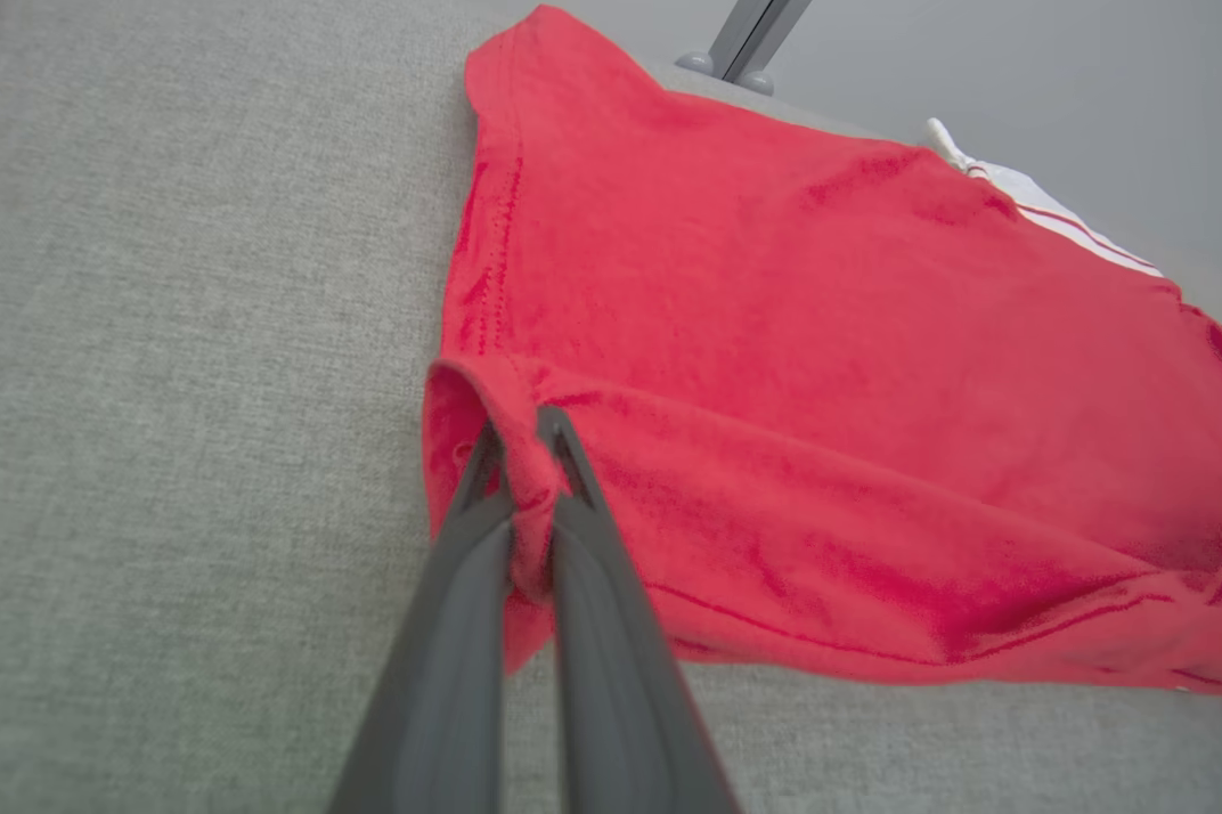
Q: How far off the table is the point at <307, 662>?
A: Its height is 0.0 centimeters.
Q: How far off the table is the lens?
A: It's 13.0 centimeters up.
